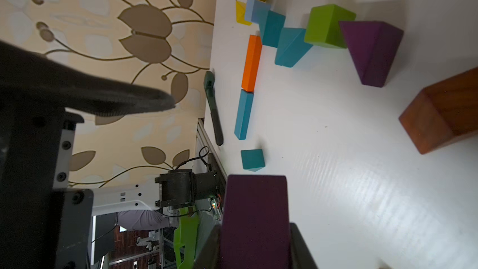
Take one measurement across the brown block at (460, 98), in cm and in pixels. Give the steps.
True span ≈ 3.0 cm
Opposite edges: (452, 76), (474, 133)
Span in the image = sqrt((474 - 452)^2 + (133 - 76)^2) = 61 px
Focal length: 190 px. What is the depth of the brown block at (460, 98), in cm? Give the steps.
Depth = focal length * true span / span in the image = 190 * 3.0 / 61 = 9.3 cm
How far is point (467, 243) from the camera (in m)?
0.113
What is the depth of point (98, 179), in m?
0.708
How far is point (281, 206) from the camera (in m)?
0.087
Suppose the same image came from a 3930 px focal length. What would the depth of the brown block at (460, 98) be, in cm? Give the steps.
Depth = focal length * true span / span in the image = 3930 * 3.0 / 61 = 193.3 cm
